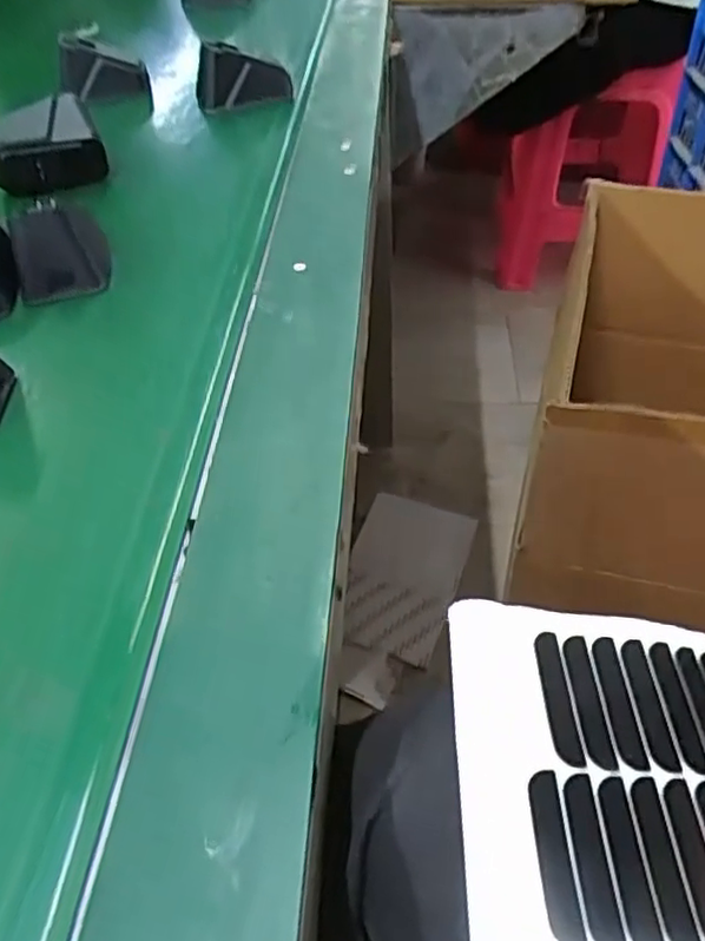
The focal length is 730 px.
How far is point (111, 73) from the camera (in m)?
0.573
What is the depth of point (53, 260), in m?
0.355
